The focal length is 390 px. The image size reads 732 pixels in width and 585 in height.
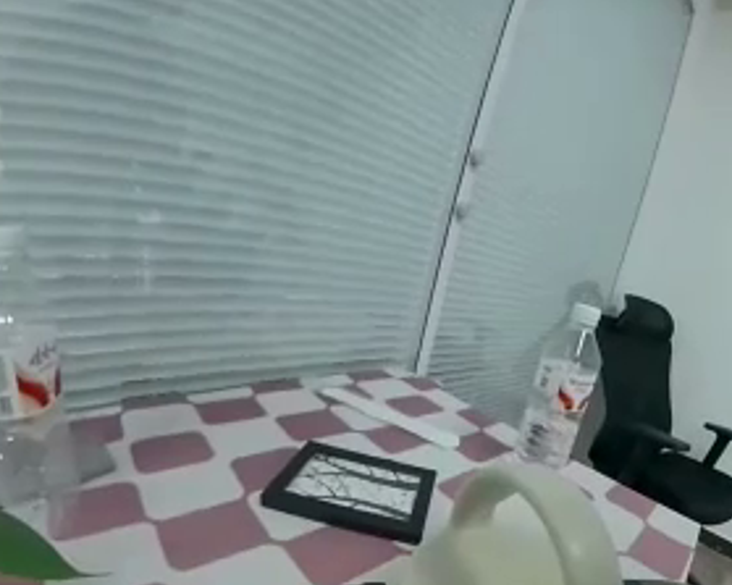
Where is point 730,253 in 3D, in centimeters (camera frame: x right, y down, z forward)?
(144.2, -25.4, 119.9)

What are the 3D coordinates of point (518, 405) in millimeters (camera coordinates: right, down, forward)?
(494, 368, 1206)

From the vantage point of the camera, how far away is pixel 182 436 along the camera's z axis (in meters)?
0.453

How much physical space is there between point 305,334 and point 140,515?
0.397 m

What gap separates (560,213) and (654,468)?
956 millimetres

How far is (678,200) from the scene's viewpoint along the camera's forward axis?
1.364 m

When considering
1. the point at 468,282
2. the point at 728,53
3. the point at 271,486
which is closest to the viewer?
the point at 271,486

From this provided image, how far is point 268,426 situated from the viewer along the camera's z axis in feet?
1.645

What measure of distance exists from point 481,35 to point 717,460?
1667mm

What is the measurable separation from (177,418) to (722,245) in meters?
1.865

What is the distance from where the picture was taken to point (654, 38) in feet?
3.749

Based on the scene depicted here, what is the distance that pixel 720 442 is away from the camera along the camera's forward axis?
3.457 ft

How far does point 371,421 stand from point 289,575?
0.959ft

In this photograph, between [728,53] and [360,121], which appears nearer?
[360,121]

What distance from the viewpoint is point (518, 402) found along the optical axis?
119.8 centimetres

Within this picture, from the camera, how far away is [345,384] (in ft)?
2.185

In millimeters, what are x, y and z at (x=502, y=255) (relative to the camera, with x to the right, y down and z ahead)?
(322, -98, 934)

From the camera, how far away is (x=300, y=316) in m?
0.665

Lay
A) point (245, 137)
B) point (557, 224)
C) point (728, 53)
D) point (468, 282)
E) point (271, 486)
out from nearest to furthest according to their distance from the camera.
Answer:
point (271, 486) → point (245, 137) → point (468, 282) → point (557, 224) → point (728, 53)

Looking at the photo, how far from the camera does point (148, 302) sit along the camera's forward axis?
525mm

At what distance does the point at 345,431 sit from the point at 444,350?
0.435 meters

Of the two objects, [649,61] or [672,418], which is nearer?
[649,61]

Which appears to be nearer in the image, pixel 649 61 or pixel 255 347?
pixel 255 347
